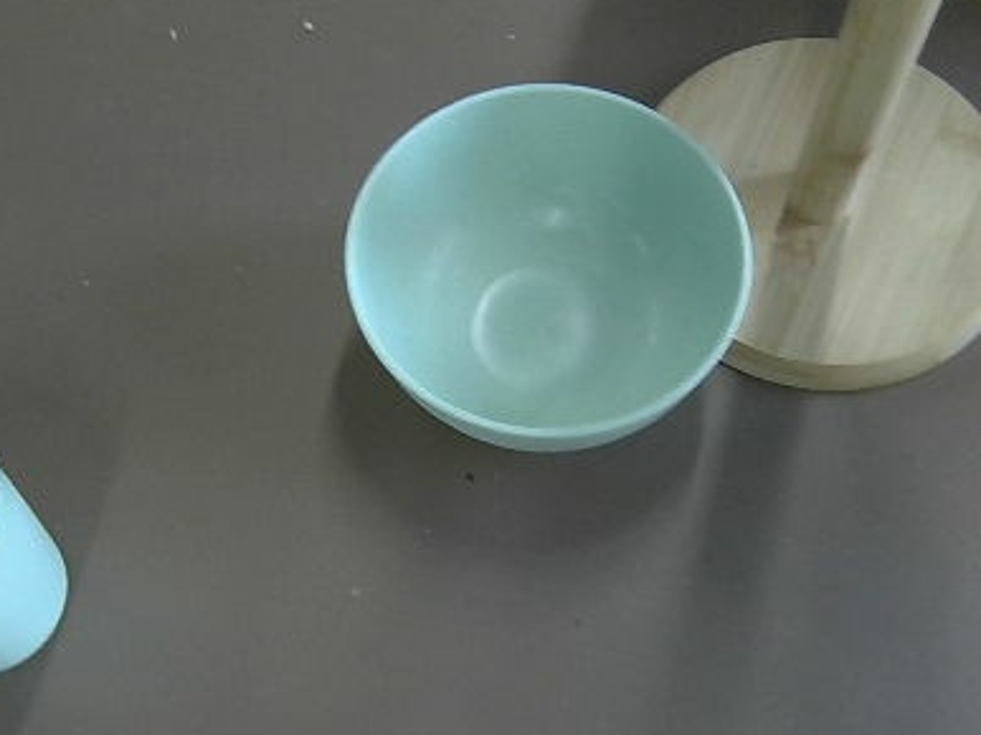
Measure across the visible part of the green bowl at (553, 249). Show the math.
Physical size ≈ 13.3 cm
Edge pixels: (414, 129), (681, 396)
Size in the image = √((681 - 414)² + (396 - 129)²) = 378 px
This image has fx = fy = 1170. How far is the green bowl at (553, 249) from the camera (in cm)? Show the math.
Depth = focal length × physical size / size in the image = 1170 × 13.3 / 378 = 41.2 cm
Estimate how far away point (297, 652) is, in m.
0.40
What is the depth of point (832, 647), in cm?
39.7
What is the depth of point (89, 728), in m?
0.40
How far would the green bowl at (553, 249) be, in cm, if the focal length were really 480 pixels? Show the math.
Depth = focal length × physical size / size in the image = 480 × 13.3 / 378 = 16.9 cm
